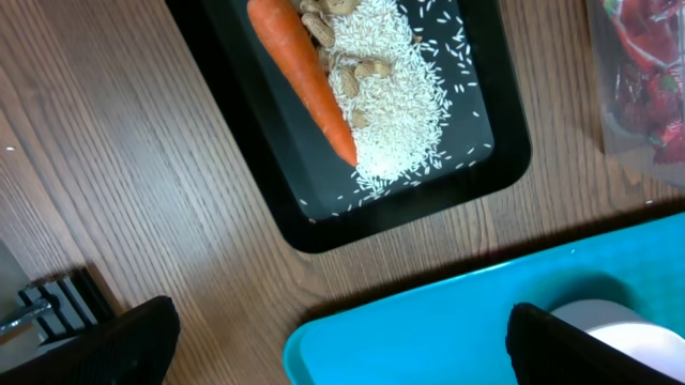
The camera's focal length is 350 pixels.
1. The carrot — how far ahead of the fingertips along the approach axis?
17.6 cm
2. What depth does the camera see the black tray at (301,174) at?
28.4 cm
3. For alignment with the carrot, how should the TCP move sideways and vertically in the tool frame?
4.4 cm left, 7.5 cm up
